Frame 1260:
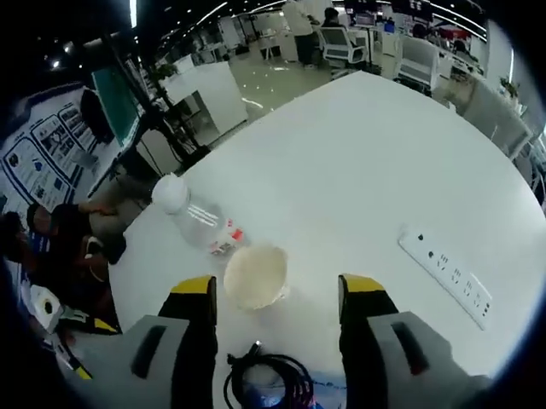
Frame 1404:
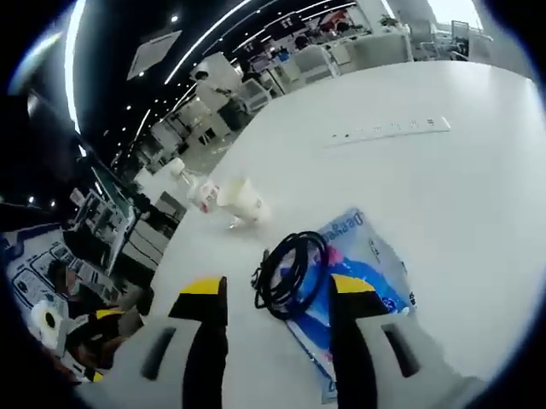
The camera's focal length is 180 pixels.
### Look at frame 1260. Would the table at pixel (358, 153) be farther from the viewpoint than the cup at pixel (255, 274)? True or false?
True

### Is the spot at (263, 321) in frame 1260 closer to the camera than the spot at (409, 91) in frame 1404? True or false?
True

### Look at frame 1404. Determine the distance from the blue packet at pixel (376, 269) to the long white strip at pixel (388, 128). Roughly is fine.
28cm

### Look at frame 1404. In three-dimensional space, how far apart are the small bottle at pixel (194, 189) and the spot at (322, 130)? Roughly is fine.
33cm

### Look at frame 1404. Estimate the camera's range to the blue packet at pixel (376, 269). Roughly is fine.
16cm

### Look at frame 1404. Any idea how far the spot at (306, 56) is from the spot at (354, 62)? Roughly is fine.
160cm

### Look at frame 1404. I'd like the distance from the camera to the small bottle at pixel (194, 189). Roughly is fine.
29cm

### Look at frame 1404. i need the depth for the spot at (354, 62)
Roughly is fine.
247cm

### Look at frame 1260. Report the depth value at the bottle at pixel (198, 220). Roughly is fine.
16cm

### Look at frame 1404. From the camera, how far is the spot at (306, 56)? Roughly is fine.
173cm

